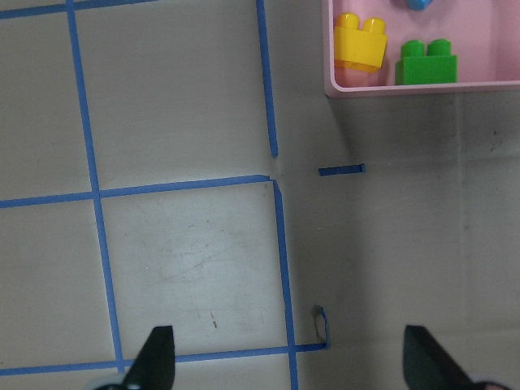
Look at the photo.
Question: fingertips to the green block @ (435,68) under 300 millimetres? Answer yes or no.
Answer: no

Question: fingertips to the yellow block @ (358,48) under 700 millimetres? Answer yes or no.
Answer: yes

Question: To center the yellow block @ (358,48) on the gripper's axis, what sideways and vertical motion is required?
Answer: right 100 millimetres, up 199 millimetres

